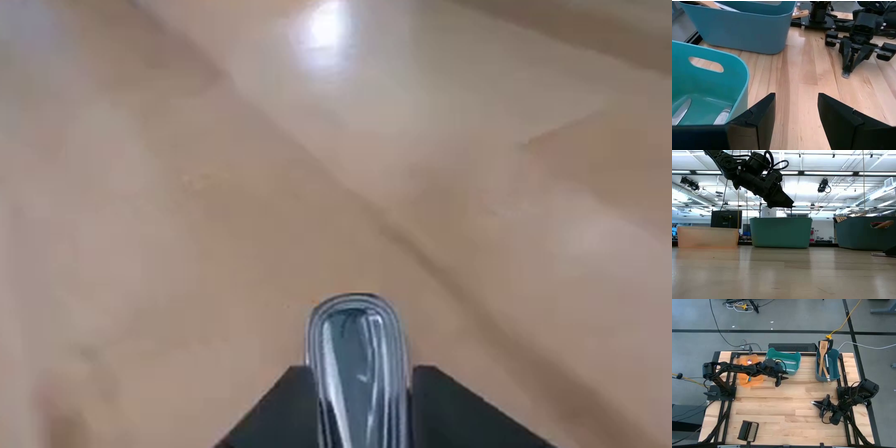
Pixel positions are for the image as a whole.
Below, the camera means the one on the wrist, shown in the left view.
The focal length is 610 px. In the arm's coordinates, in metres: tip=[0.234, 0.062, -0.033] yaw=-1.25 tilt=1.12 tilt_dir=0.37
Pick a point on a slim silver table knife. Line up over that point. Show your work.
Slim silver table knife: at (359, 398)
Where the gripper would land: (372, 392)
Error right in the image ≈ -0.003 m
Error up in the image ≈ -0.009 m
Image right, in the arm's axes = (cos(yaw), sin(yaw)) = (cos(-1.25), sin(-1.25)) = (0.315, -0.949)
Image up, in the arm's axes = (-sin(yaw), cos(yaw)) = (0.949, 0.315)
Move = error right × image right + error up × image up = -0.003 × (0.315, -0.949) + (-0.009) × (0.949, 0.315) = (-0.009, 0.000) m
New position = tip + move = (0.234, 0.062) + (-0.009, 0.000) = (0.225, 0.062) m
Length of the move = √((-0.009)² + 0.000²) = 0.009 m
Lined up already (within 0.02 m)? 0.009 < 0.02, so yes
